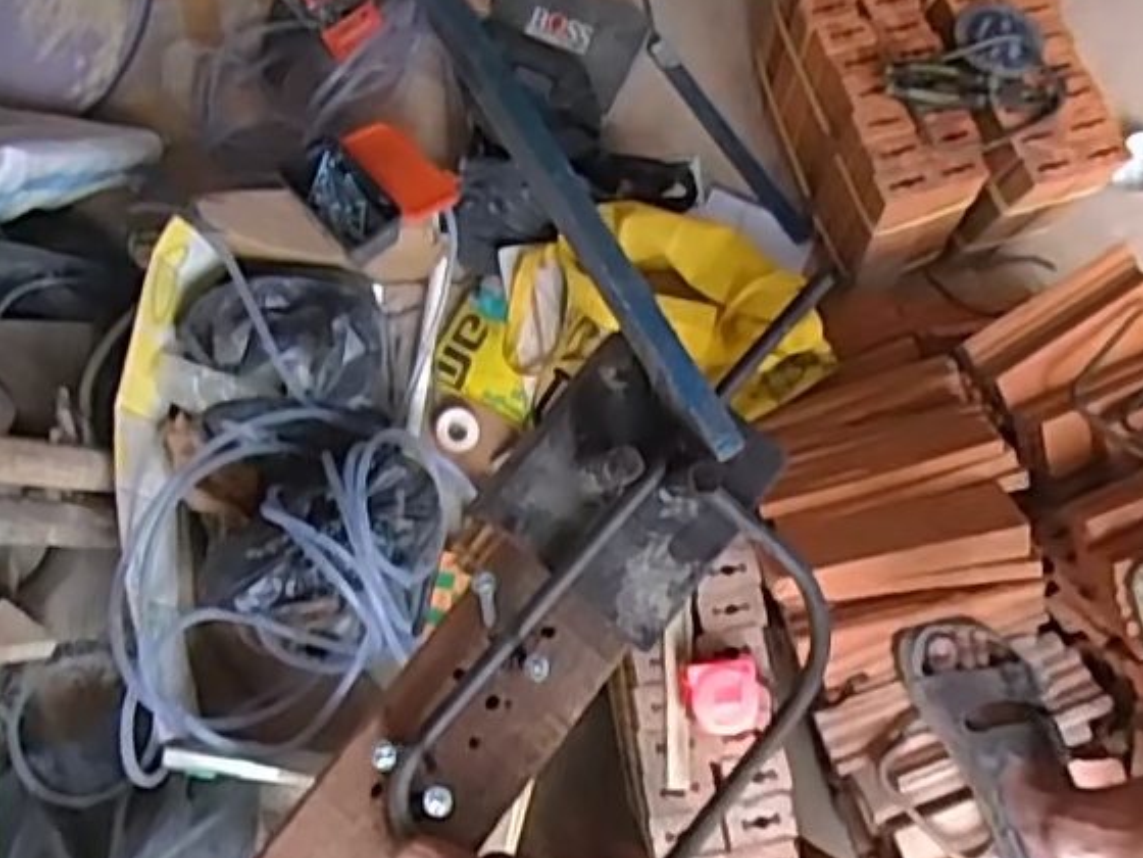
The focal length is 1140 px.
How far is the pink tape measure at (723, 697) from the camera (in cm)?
107.4
